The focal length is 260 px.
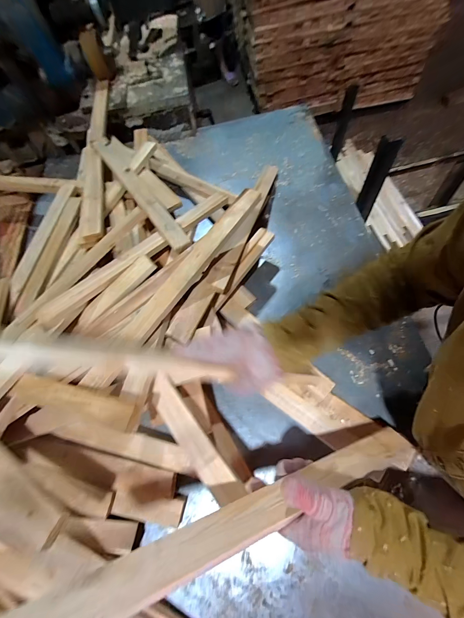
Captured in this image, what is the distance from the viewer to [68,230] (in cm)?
64.9

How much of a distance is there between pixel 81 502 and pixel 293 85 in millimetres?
2162

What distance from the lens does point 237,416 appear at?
0.500 metres

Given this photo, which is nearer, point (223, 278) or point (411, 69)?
point (223, 278)

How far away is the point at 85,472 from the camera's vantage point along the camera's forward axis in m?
0.444

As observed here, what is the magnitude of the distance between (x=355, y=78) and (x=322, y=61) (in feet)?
0.824

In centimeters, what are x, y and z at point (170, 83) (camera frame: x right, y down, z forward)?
(-20.1, -74.1, 87.9)

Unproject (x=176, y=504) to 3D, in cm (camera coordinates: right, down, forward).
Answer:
(-9.2, 32.6, 42.6)

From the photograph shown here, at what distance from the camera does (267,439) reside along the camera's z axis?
0.472 m

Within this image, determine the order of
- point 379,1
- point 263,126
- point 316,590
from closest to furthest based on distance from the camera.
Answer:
point 316,590, point 263,126, point 379,1

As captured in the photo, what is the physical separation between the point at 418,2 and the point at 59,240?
2.020 metres

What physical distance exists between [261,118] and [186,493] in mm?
1092

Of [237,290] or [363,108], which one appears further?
[363,108]

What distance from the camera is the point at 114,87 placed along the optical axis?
877 mm

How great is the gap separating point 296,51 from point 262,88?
0.797ft

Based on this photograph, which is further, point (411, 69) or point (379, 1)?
point (411, 69)

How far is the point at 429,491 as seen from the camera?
1.420ft

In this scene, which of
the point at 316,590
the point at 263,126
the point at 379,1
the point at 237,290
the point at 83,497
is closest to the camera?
the point at 316,590

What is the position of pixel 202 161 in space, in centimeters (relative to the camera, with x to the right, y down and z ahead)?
(-9.0, -45.8, 82.5)

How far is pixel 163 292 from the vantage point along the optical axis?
46.2 centimetres

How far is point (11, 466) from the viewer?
1.183ft

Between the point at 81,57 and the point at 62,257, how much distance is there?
2.208 feet

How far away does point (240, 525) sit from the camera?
0.270m
